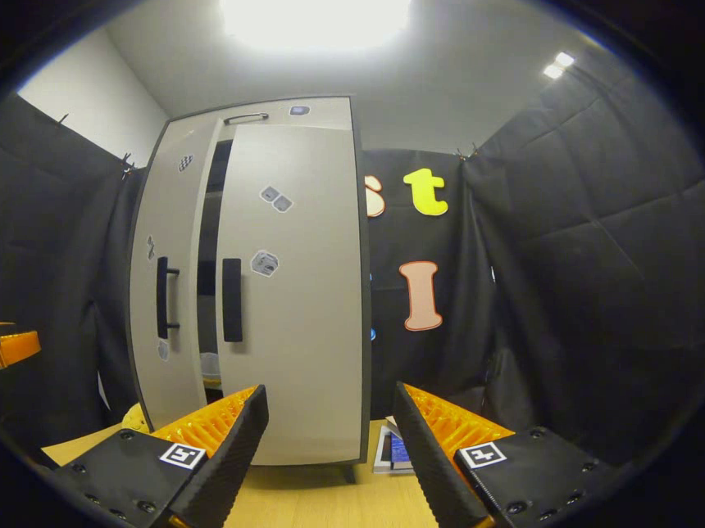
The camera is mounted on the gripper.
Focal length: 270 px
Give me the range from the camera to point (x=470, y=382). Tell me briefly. About 919 mm.
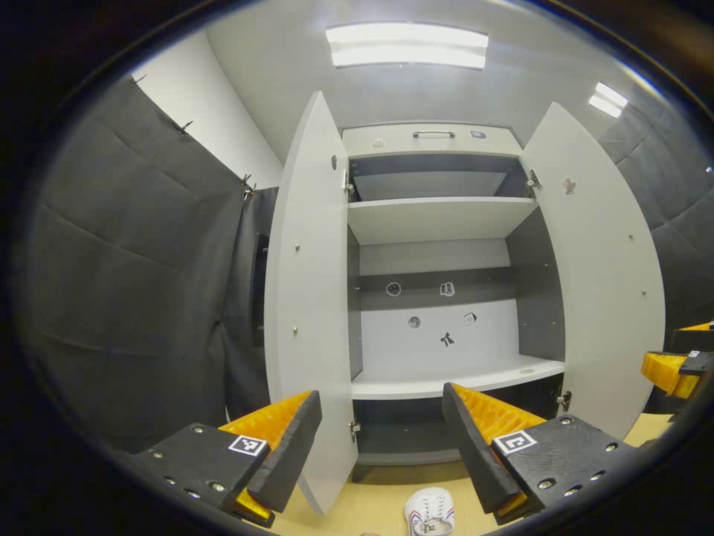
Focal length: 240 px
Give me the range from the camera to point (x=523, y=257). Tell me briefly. About 569 mm.
